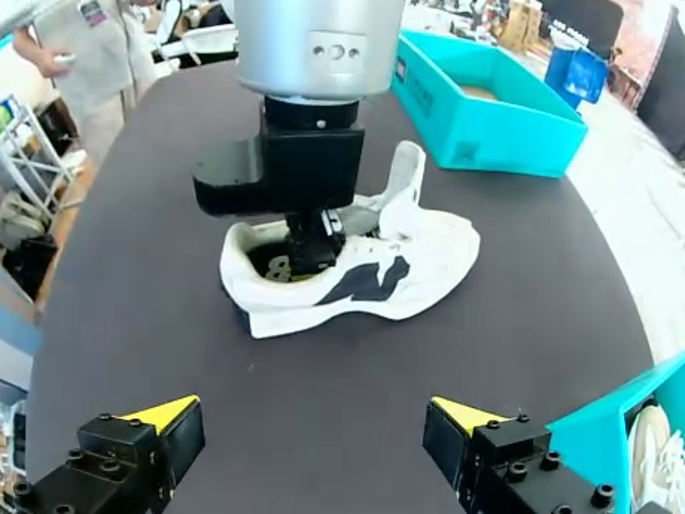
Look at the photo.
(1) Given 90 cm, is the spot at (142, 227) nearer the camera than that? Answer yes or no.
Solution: yes
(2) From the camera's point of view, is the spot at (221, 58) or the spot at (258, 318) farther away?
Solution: spot at (221, 58)
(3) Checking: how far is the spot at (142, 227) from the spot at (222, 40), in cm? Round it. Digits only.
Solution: 122
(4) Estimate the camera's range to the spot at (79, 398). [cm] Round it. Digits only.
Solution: 25
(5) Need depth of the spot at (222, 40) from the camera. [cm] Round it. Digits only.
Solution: 112
